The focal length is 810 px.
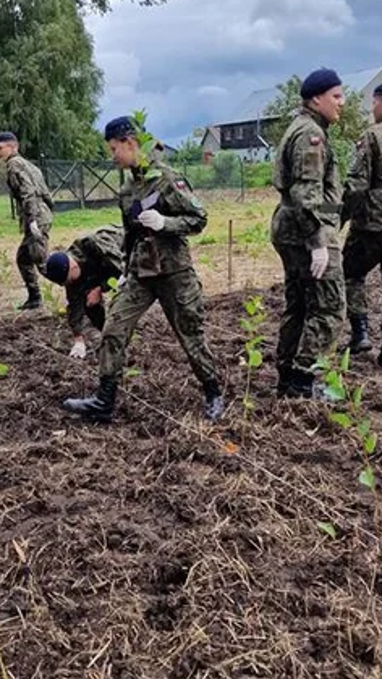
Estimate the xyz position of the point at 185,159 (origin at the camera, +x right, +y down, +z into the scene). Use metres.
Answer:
(-0.28, -9.26, 42.04)

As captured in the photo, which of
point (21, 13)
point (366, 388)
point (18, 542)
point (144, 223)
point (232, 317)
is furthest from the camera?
point (21, 13)

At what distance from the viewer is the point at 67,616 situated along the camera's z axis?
2486mm

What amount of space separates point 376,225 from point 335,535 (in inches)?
103

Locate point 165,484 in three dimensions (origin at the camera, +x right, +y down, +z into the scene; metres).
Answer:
(-0.10, 0.60, 3.33)

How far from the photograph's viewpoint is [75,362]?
5409mm

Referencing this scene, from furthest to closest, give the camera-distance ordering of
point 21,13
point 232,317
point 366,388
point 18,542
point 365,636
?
point 21,13, point 232,317, point 366,388, point 18,542, point 365,636

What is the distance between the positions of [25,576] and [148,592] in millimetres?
433

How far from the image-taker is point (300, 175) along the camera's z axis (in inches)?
160

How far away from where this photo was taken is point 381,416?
4.10 metres

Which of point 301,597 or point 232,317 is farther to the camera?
point 232,317

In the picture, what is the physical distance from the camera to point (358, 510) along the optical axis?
3055mm

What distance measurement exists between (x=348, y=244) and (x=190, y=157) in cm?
4168

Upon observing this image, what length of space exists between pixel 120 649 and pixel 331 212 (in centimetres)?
258

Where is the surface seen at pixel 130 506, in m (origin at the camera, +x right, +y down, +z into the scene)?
(-0.24, 0.66, 3.17)

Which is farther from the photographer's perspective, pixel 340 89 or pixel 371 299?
pixel 371 299

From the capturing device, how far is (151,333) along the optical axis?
6315mm

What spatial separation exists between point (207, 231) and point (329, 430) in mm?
11596

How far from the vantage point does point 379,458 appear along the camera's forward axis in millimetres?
3541

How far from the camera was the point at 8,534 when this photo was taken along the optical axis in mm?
2977

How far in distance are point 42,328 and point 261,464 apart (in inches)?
143

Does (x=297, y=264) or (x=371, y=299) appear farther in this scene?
(x=371, y=299)

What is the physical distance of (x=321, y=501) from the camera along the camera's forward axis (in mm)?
3078
